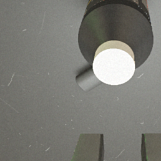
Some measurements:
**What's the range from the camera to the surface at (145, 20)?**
The depth of the surface at (145, 20) is 0.209 m.

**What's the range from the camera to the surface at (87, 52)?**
The depth of the surface at (87, 52) is 0.220 m.

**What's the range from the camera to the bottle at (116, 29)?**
The depth of the bottle at (116, 29) is 0.200 m.

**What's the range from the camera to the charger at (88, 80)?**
The depth of the charger at (88, 80) is 0.343 m.

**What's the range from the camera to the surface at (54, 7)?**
The depth of the surface at (54, 7) is 0.317 m.

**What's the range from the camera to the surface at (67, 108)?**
The depth of the surface at (67, 108) is 0.401 m.

